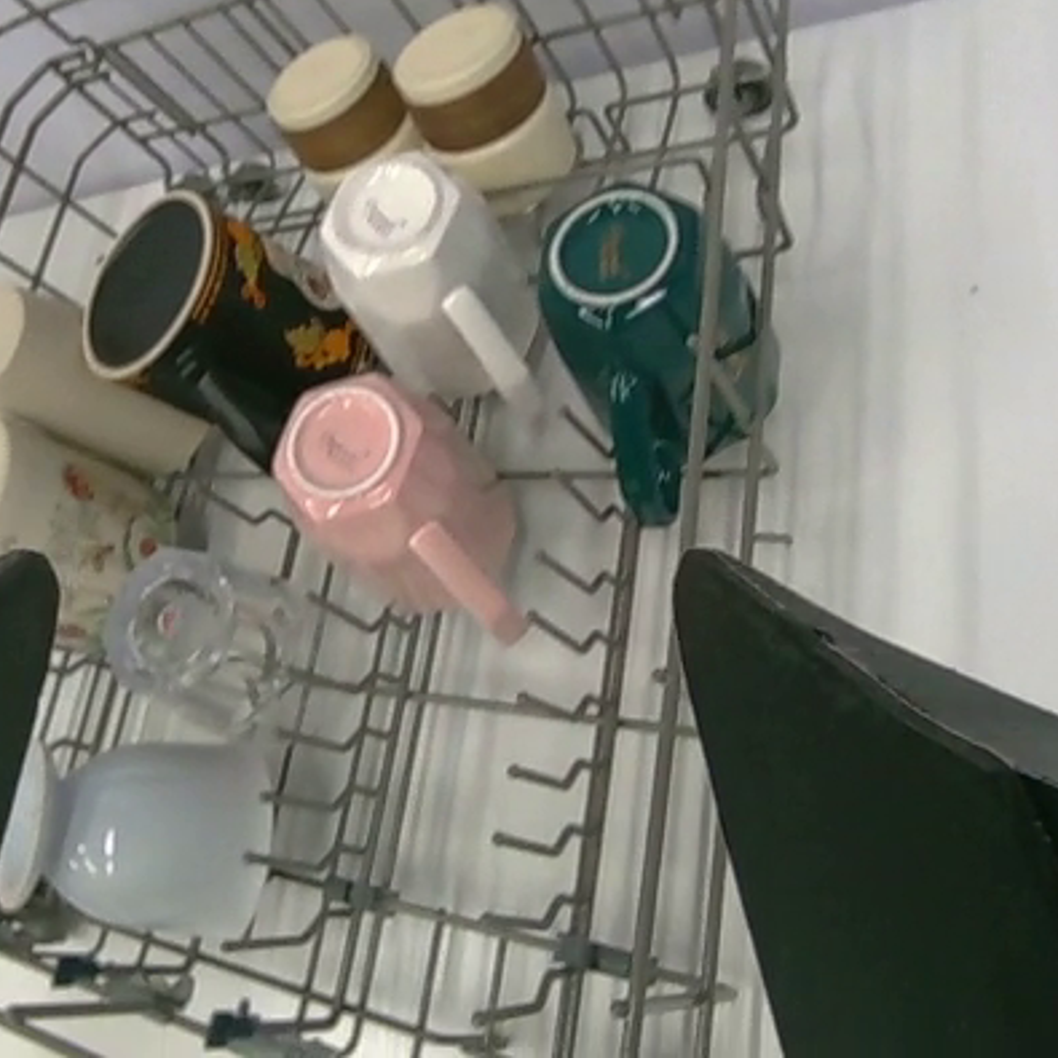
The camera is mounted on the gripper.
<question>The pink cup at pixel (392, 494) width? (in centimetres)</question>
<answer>I'd put it at 6.9 centimetres.</answer>
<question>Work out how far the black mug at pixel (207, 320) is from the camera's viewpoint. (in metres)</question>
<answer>About 0.487 metres from the camera.</answer>
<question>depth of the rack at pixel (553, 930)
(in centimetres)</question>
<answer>The camera is 43.1 centimetres from the rack at pixel (553, 930).</answer>
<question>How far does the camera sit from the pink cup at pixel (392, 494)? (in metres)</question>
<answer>0.398 metres or so.</answer>
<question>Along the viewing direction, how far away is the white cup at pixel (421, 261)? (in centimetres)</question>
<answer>43.0 centimetres from the camera.</answer>
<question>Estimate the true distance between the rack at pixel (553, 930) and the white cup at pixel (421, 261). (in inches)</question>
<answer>approx 11.1 inches</answer>
